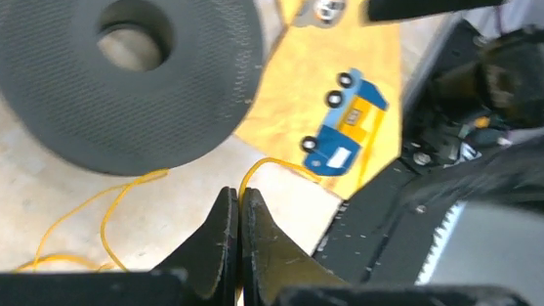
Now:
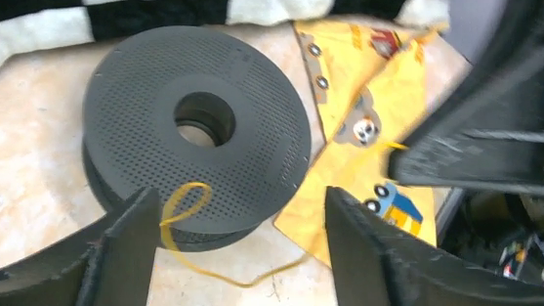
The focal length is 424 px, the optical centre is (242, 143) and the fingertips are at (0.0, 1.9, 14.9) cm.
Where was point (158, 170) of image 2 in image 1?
[89, 110]
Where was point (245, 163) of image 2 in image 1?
[190, 84]
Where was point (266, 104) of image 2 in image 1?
[208, 3]
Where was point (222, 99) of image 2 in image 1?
[154, 4]
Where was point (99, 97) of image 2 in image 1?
out of view
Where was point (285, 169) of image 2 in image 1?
[237, 83]
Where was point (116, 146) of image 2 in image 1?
[33, 88]
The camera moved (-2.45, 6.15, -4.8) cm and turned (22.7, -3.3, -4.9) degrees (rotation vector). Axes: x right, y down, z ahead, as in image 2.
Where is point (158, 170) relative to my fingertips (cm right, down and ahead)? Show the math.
In image 1: (89, 110)
Lens distortion: small
Without the rotation = (89, 110) rotated by (-22.7, 3.3, 4.9) degrees = (106, 269)
Shift in y = 269 - 170 = 99 px
Pixels from centre = 269 - 143 = 126 px
Depth = (focal length * move down - pixels from centre * move ahead) / shift = (424 * 6.15 - 126 * (-4.8)) / 99 = (2607.6 - (-604.8)) / 99 = 3212.4 / 99 = 32.4 cm
Right of the camera = (x - centre x) * depth / focal length = (158 - 242) * 32.4 / 424 = -6.4 cm
Down from the camera = (y - centre y) * depth / focal length = (170 - 143) * 32.4 / 424 = 2.1 cm
From the fingertips = (right, down, depth) - fingertips = (-6.4, 2.1, 32.4) - (0.0, 1.9, 14.9) = (-6.4, 0.2, 17.5) cm
Between the fingers? no
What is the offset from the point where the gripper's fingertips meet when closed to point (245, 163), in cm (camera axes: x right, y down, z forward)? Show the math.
In image 1: (190, 84)
Lens distortion: small
Without the rotation = (190, 84) rotated by (-22.7, 3.3, 4.9) degrees = (212, 251)
Shift in y = 251 - 163 = 88 px
Pixels from centre = 251 - 143 = 108 px
Depth = (focal length * move down - pixels from centre * move ahead) / shift = (424 * 6.15 - 108 * (-4.8)) / 88 = (2607.6 - (-518.4)) / 88 = 3126 / 88 = 35.5 cm
Right of the camera = (x - centre x) * depth / focal length = (245 - 242) * 35.5 / 424 = 0.3 cm
Down from the camera = (y - centre y) * depth / focal length = (163 - 143) * 35.5 / 424 = 1.7 cm
From the fingertips = (right, down, depth) - fingertips = (0.3, 1.7, 35.5) - (0.0, 1.9, 14.9) = (0.3, -0.2, 20.6) cm
Between the fingers? no
